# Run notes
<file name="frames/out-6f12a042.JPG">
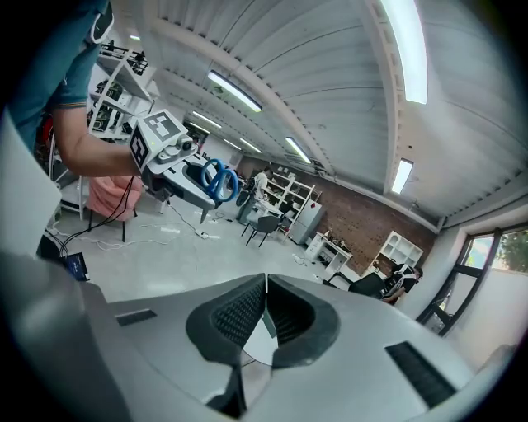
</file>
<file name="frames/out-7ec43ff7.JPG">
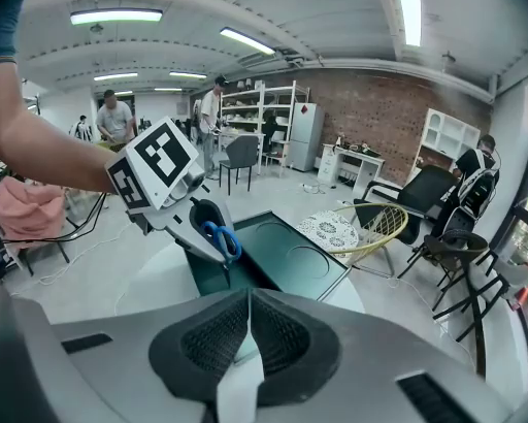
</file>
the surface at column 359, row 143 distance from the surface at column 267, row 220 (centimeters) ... 422
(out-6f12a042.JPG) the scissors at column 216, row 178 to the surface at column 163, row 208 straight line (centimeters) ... 285
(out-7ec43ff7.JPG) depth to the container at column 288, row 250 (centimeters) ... 33
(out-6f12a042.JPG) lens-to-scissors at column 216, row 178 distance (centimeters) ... 20
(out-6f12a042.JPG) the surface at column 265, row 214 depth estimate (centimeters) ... 358
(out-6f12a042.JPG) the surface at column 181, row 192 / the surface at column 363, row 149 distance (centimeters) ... 360
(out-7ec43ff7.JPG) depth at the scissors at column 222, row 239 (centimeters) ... 21
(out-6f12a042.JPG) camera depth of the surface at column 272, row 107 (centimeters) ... 252
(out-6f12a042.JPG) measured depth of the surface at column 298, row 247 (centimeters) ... 439
